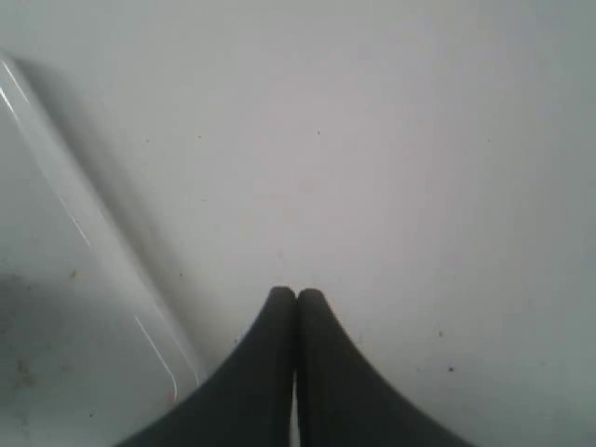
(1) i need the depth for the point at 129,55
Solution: 0.285m.
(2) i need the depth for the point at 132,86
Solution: 0.280m.
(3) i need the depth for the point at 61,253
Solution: 0.249m.
